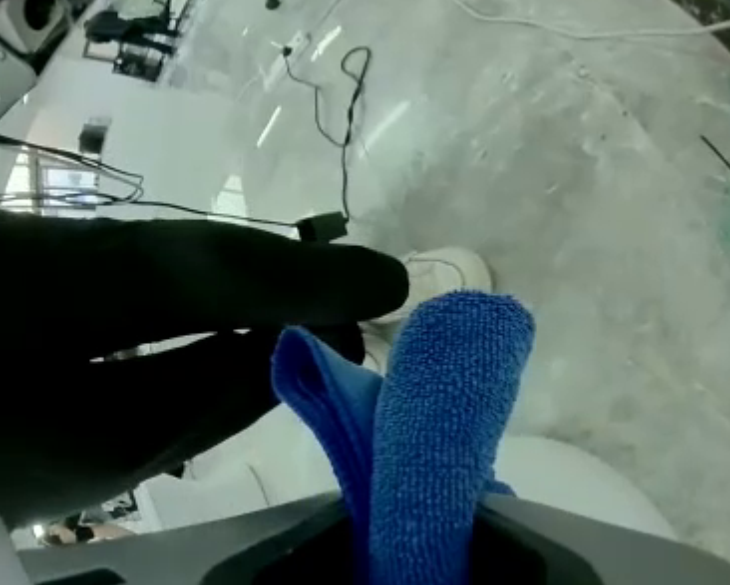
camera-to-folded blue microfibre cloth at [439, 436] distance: 0.07 m.
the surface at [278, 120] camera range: 1.00 m.
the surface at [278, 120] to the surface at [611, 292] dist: 1.09 m.
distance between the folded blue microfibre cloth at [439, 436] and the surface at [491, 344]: 0.03 m.
